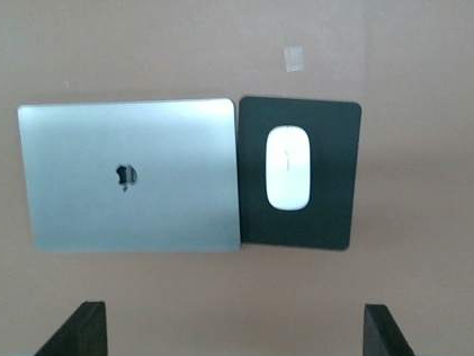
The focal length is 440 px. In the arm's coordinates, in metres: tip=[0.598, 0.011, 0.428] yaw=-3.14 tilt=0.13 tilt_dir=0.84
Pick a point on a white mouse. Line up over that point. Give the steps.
White mouse: pixel (288, 143)
Spot straight below the gripper: (283, 136)
Error right in the picture ≈ 0.006 m
Error up in the picture ≈ -0.009 m
Picture right, in the arm's axes = (cos(yaw), sin(yaw)) = (cos(-3.14), sin(-3.14)) = (-1.000, -0.002)
Picture up, in the arm's axes = (-sin(yaw), cos(yaw)) = (0.002, -1.000)
Move = error right × picture right + error up × picture up = 0.006 × (-1.000, -0.002) + (-0.009) × (0.002, -1.000) = (-0.006, 0.009) m
New position = tip + move = (0.598, 0.011) + (-0.006, 0.009) = (0.592, 0.020) m
Length of the move = √((-0.006)² + 0.009²) = 0.011 m
Lined up already (within 0.02 m)? 0.011 < 0.02, so yes
